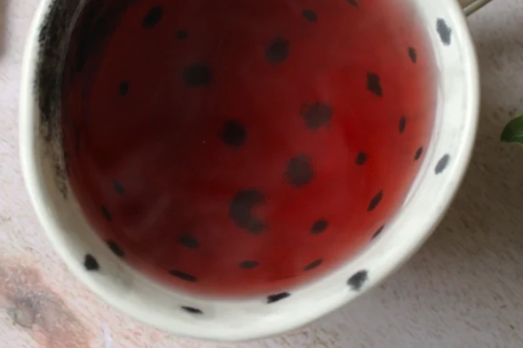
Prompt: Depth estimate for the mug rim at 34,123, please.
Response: 221 mm

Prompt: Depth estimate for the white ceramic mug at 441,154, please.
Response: 230 mm

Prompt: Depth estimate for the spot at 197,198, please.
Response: 264 mm

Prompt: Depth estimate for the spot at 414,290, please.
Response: 287 mm

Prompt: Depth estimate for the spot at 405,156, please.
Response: 241 mm

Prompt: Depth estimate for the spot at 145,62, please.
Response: 259 mm

